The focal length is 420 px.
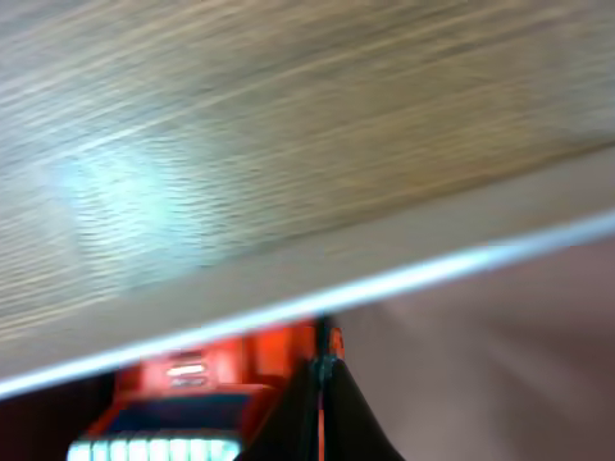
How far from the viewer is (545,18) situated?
123 mm

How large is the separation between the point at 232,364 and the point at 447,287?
0.075 meters

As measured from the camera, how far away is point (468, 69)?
0.420 ft

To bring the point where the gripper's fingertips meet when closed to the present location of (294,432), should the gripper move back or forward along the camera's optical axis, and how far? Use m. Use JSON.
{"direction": "back", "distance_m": 0.033}

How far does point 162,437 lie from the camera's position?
0.119 metres

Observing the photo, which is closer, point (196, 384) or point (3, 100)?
point (196, 384)

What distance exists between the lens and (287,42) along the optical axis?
0.137m

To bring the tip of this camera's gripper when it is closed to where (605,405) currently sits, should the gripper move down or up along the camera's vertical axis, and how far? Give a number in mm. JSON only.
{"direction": "down", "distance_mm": 24}

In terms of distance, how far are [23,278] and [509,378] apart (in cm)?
18.2

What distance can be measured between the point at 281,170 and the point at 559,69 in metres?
0.093

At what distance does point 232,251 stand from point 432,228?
69mm

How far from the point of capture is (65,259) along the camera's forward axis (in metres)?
0.159

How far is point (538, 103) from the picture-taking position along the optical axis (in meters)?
0.125

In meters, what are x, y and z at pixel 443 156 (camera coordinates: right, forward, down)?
(0.044, 0.132, -0.024)

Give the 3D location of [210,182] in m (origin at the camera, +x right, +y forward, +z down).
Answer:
(-0.033, 0.146, -0.017)

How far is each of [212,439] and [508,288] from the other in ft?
0.333

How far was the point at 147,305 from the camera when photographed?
0.499ft

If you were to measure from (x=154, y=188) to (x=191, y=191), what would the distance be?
0.014 m

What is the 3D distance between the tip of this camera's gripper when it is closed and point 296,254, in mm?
54

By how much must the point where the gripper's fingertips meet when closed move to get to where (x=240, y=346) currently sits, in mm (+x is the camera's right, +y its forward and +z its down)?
(-25, 41, 4)

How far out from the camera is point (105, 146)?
15.2cm

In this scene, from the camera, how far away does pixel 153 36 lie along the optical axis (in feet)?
0.475

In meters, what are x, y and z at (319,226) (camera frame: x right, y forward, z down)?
(0.004, 0.142, -0.002)

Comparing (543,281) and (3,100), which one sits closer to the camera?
(543,281)
